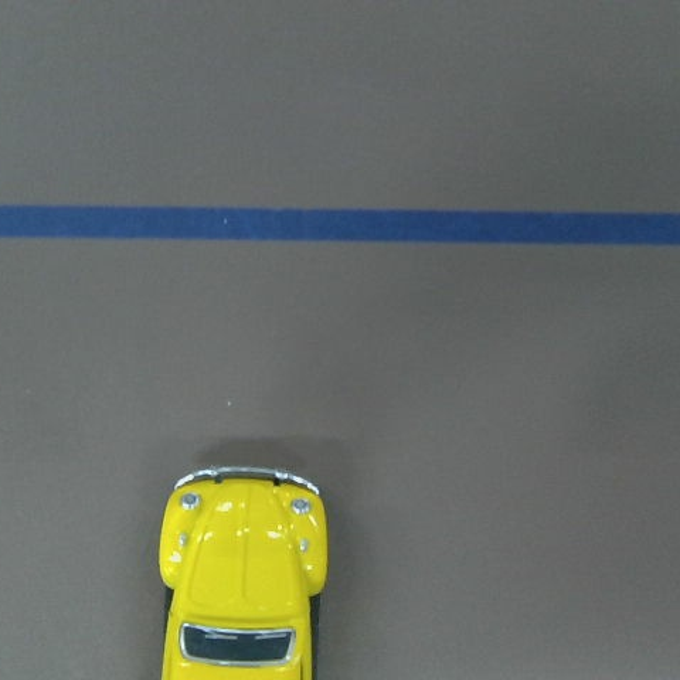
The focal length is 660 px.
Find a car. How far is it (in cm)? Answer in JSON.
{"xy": [242, 534], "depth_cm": 18.3}
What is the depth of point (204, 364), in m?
0.206
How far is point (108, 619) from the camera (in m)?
0.205
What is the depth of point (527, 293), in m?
0.208
